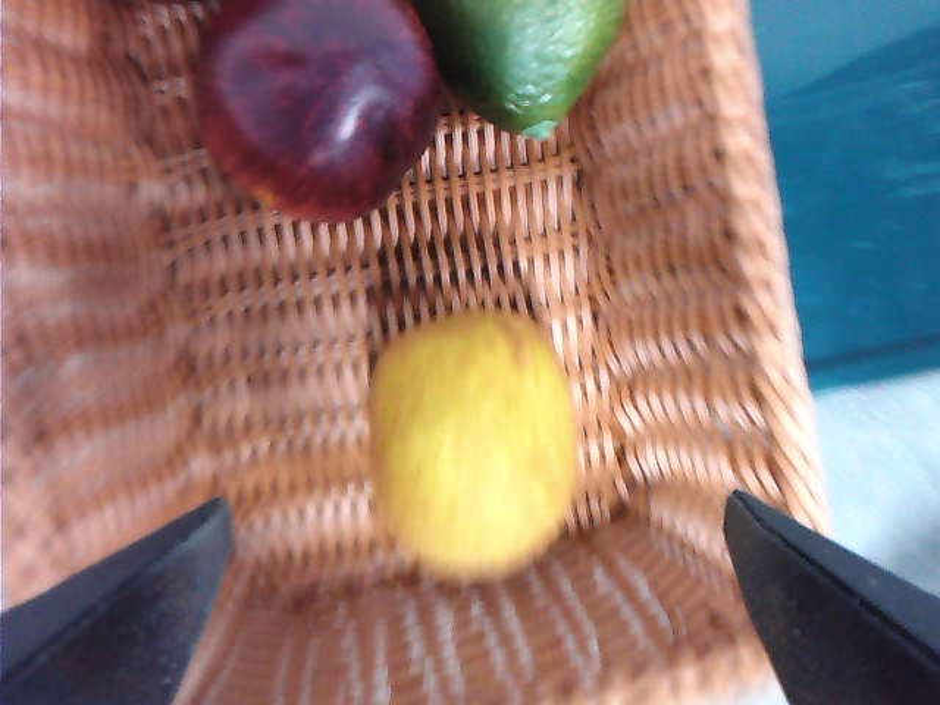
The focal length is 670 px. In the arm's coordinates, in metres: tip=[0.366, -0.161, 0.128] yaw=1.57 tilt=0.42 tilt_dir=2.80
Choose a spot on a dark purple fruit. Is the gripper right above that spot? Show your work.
Dark purple fruit: pixel (317, 88)
Spot straight below the gripper: (460, 478)
Error right in the picture ≈ -0.033 m
Error up in the picture ≈ 0.091 m
Picture right, in the arm's axes = (cos(yaw), sin(yaw)) = (cos(1.57), sin(1.57)) = (0.001, 1.000)
Picture up, in the arm's axes = (-sin(yaw), cos(yaw)) = (-1.000, 0.001)
Move = error right × picture right + error up × picture up = -0.033 × (0.001, 1.000) + 0.091 × (-1.000, 0.001) = (-0.091, -0.033) m
Target = tip + move = (0.366, -0.161) + (-0.091, -0.033) = (0.275, -0.194) m
Distance to move = √((-0.091)² + (-0.033)²) = 0.097 m
Lined up (within 0.02 m)? 0.097 ≥ 0.02, so no
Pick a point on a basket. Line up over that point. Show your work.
Basket: pixel (194, 331)
Spot straight below the gripper: (460, 478)
Error right in the picture ≈ -0.075 m
Error up in the picture ≈ 0.039 m
Picture right, in the arm's axes = (cos(yaw), sin(yaw)) = (cos(1.57), sin(1.57)) = (0.001, 1.000)
Picture up, in the arm's axes = (-sin(yaw), cos(yaw)) = (-1.000, 0.001)
Move = error right × picture right + error up × picture up = -0.075 × (0.001, 1.000) + 0.039 × (-1.000, 0.001) = (-0.039, -0.075) m
Target = tip + move = (0.366, -0.161) + (-0.039, -0.075) = (0.327, -0.236) m
Distance to move = √((-0.039)² + (-0.075)²) = 0.085 m
Lined up already (within 0.02 m)? 0.085 ≥ 0.02, so no
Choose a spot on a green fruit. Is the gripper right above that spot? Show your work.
Green fruit: pixel (520, 59)
Spot straight below the gripper: (460, 478)
Error right in the picture ≈ 0.016 m
Error up in the picture ≈ 0.106 m
Picture right, in the arm's axes = (cos(yaw), sin(yaw)) = (cos(1.57), sin(1.57)) = (0.001, 1.000)
Picture up, in the arm's axes = (-sin(yaw), cos(yaw)) = (-1.000, 0.001)
Move = error right × picture right + error up × picture up = 0.016 × (0.001, 1.000) + 0.106 × (-1.000, 0.001) = (-0.106, 0.016) m
Target = tip + move = (0.366, -0.161) + (-0.106, 0.016) = (0.260, -0.145) m
Distance to move = √((-0.106)² + 0.016²) = 0.107 m
Lined up (within 0.02 m)? 0.107 ≥ 0.02, so no
